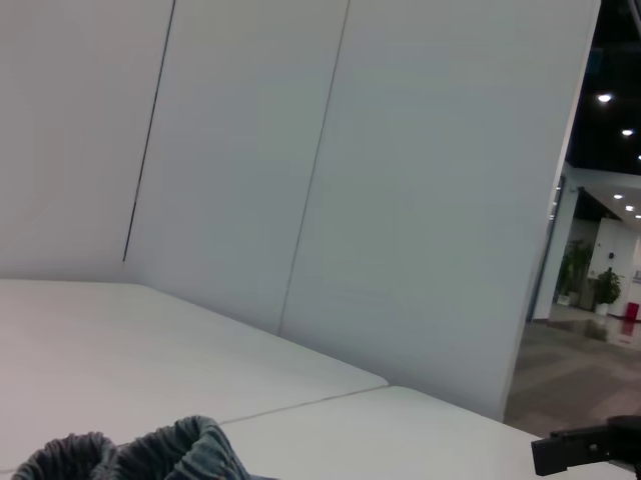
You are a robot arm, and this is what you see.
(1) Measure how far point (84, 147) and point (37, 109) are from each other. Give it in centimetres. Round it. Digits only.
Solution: 11
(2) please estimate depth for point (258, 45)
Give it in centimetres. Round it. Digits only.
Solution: 112
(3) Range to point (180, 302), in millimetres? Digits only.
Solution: 1122
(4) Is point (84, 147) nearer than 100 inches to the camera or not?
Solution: Yes.
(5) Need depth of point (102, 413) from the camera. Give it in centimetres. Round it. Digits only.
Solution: 54
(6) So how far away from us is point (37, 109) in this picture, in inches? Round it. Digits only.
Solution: 40
